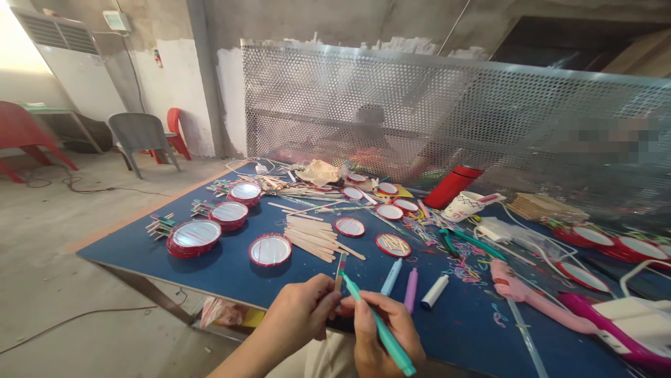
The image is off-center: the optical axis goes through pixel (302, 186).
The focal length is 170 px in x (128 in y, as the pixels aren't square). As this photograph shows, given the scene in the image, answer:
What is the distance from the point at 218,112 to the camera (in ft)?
7.051

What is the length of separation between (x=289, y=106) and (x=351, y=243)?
657.0 centimetres

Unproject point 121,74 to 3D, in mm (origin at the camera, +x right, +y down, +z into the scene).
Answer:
(-1952, -1607, 1786)

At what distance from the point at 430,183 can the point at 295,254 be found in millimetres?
704

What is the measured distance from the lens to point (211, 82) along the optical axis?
1912 millimetres

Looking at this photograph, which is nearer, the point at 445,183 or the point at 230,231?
the point at 230,231

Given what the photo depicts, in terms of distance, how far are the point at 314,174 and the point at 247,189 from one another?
284 millimetres

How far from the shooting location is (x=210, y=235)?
0.285 metres

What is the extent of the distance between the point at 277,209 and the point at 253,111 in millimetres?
490

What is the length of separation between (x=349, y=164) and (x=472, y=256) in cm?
48.6

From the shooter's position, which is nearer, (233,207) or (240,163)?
(233,207)

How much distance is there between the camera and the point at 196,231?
0.950 feet

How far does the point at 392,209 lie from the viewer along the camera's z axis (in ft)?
1.626

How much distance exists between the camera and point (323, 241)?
0.352m

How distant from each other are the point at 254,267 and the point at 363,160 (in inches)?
24.73

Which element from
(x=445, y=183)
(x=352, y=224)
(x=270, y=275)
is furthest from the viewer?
(x=445, y=183)

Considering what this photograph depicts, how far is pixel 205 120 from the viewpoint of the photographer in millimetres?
2132

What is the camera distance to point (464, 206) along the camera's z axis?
18.38 inches

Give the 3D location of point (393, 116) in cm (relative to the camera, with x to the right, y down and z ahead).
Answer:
(179.2, -186.3, 329.6)

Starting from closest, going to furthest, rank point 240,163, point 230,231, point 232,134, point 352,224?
1. point 230,231
2. point 352,224
3. point 240,163
4. point 232,134

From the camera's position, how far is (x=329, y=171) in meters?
0.579

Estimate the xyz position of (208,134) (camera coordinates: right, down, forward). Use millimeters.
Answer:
(-1325, -971, 2326)
